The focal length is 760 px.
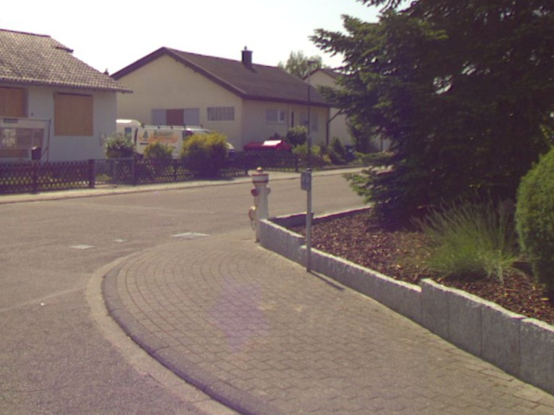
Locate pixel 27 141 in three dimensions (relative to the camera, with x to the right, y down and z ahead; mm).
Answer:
(-7517, -1880, 22047)

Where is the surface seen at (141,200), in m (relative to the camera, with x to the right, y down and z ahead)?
(-3.36, -0.15, 18.73)

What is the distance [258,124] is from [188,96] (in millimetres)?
4216

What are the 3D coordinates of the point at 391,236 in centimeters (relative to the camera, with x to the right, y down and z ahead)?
(131, 31, 948)

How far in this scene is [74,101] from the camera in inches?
1129

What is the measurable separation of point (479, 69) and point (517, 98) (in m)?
1.08

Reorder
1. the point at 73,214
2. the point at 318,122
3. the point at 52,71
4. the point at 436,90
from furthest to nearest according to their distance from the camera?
the point at 318,122, the point at 52,71, the point at 73,214, the point at 436,90

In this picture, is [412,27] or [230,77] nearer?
[412,27]

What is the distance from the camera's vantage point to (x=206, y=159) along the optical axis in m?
28.9

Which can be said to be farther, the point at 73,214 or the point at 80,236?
the point at 73,214

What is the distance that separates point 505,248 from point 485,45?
4543mm

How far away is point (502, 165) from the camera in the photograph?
439 inches

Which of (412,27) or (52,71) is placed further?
(52,71)

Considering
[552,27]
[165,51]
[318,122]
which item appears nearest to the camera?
[552,27]

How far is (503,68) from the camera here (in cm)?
1059

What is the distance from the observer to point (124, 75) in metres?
44.0

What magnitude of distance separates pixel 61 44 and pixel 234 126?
11.3 meters

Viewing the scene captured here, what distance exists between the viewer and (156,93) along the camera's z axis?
43383 mm

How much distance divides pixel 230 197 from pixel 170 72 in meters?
24.5

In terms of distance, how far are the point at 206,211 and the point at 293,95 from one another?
32.0m

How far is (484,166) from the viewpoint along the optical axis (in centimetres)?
1176

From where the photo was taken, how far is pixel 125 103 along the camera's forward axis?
44.4 metres

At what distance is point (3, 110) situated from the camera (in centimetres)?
2565
